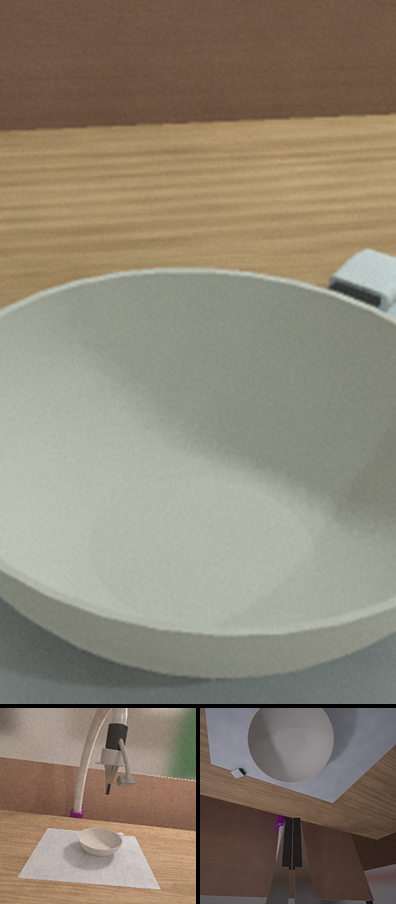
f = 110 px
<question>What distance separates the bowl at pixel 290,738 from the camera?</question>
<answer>272 mm</answer>
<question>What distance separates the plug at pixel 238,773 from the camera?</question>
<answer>340 mm</answer>
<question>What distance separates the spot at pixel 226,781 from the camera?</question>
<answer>375 mm</answer>
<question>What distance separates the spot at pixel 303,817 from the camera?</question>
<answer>560 mm</answer>
